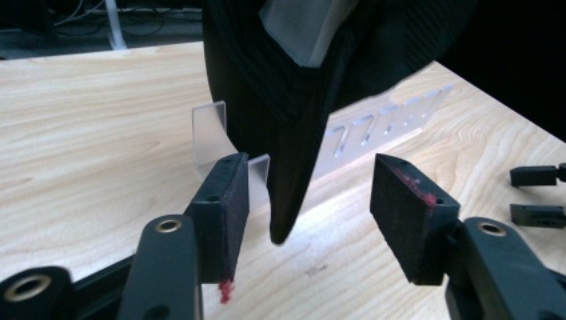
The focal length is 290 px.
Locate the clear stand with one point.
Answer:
(387,120)

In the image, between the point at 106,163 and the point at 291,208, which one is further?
the point at 106,163

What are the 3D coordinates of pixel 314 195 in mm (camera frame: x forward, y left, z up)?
(274, -29, -33)

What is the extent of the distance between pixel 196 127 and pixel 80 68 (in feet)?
0.657

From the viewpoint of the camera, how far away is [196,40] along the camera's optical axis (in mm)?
1649

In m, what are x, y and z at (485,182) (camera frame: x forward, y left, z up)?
(0.338, -0.237, -0.026)

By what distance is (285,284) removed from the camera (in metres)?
0.214

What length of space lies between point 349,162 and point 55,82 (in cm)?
32.2

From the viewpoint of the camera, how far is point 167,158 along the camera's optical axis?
0.268 meters

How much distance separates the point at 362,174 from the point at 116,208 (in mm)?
229

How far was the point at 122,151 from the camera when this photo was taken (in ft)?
0.859

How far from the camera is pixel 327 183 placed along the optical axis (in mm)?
288

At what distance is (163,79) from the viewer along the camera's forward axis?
346 mm

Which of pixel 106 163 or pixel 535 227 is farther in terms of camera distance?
pixel 535 227

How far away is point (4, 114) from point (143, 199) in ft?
0.526

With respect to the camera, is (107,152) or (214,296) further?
(107,152)

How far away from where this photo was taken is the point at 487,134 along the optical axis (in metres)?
0.413

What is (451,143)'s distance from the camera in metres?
0.376
